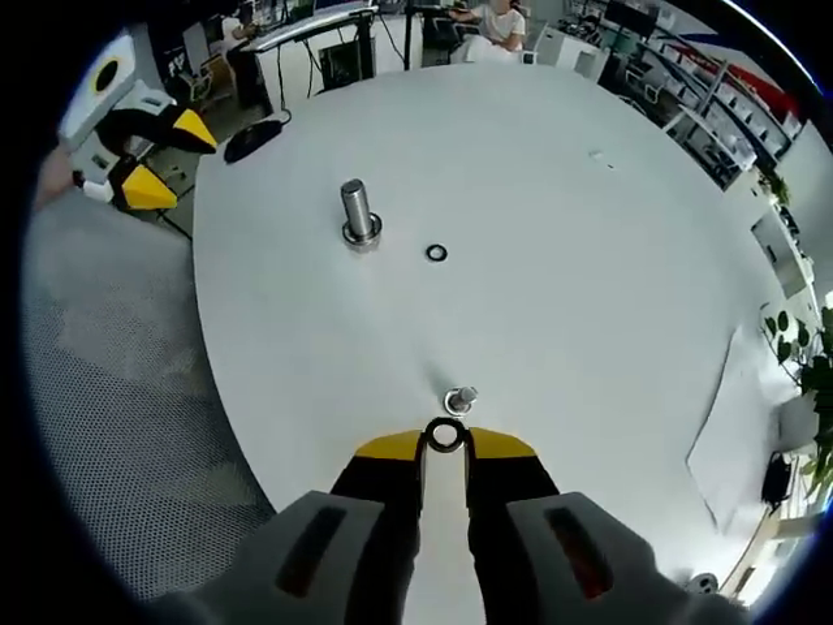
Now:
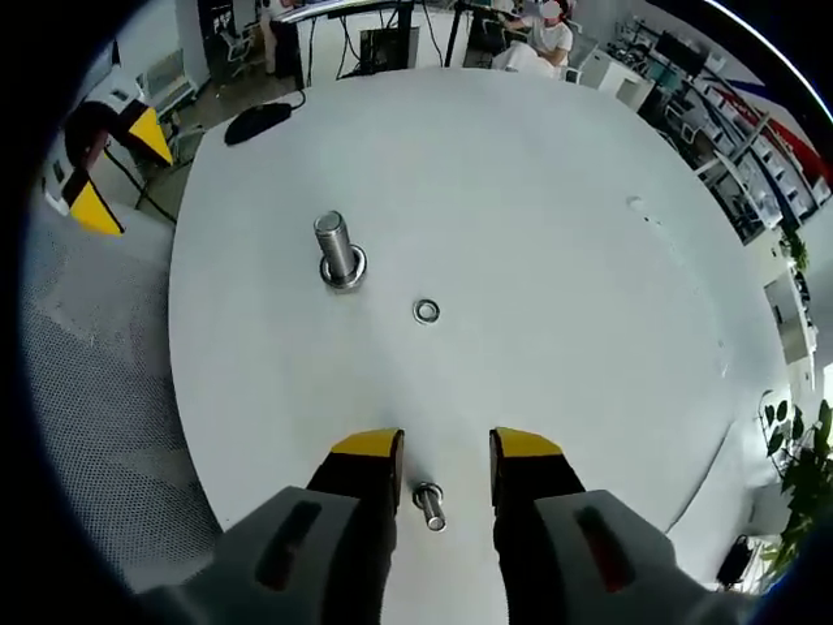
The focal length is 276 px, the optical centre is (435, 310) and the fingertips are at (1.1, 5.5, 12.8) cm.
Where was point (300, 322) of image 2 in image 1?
[329, 279]
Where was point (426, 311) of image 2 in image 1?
[436, 253]
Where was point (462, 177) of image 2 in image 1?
[445, 154]
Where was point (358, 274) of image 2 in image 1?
[376, 232]
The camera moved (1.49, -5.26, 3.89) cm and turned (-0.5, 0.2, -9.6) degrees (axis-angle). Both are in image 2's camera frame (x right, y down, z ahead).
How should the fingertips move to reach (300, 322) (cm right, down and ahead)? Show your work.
Match in image 1: (329, 279)
Lens distortion: small
Corrected for the turn = (329, 279) rotated by (0.5, -0.2, 9.6) degrees = (335, 259)
Disparity in y = 259 - 322 = -63 px
Pixels from centre = 259 - 310 = -51 px
Depth = (focal length * move down - pixels from centre * move ahead) / disparity = (276 * (-5.26) - (-51) * 3.89) / (-63) = (-1451.76 - (-198.39)) / (-63) = -1253.37 / (-63) = 19.9 cm
Right of the camera ~ -10.8 cm
Down from the camera ~ 0.9 cm
Offset = (right, down, depth) - fingertips = (-10.8, 0.9, 19.9) - (1.1, 5.5, 12.8) = (-11.9, -4.6, 7.1) cm
Is that point where the fingertips would close? no
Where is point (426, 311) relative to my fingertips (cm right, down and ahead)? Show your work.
Match in image 1: (436, 253)
Lens distortion: small
Corrected for the turn = (436, 253) rotated by (0.5, -0.2, 9.6) degrees = (445, 251)
Disparity in y = 251 - 311 = -60 px
Pixels from centre = 251 - 310 = -59 px
Depth = (focal length * move down - pixels from centre * move ahead) / disparity = (276 * (-5.26) - (-59) * 3.89) / (-60) = (-1451.76 - (-229.51)) / (-60) = -1222.25 / (-60) = 20.4 cm
Right of the camera = (x - centre x) * depth / focal length = (426 - 435) * 20.4 / 276 = -0.7 cm
Down from the camera = (y - centre y) * depth / focal length = (311 - 310) * 20.4 / 276 = 0.1 cm
Offset = (right, down, depth) - fingertips = (-0.7, 0.1, 20.4) - (1.1, 5.5, 12.8) = (-1.8, -5.4, 7.6) cm
Is that point where the fingertips would close? no
